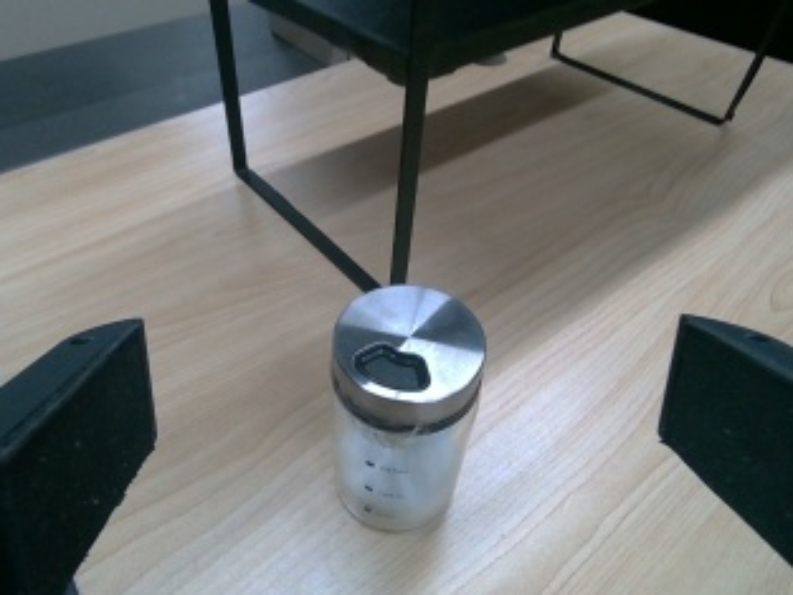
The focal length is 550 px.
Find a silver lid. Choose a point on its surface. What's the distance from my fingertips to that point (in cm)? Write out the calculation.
Where the fingertips would meet: pixel (394, 340), depth ≈ 11.4 cm
Silver lid: pixel (409, 335), depth ≈ 26.2 cm
Forward = object depth − fingertip depth = 26.2 − 11.4 = 14.8 cm
Right of the fingertips ≈ 2.0 cm
Down from the fingertips ≈ 0.7 cm
Total distance = √(forward² + right² + down²) = √(14.8² + 2.0² + 0.7²) = 15.0 cm
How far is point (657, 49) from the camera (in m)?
0.862
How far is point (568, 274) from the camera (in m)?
0.485
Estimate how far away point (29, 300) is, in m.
0.449
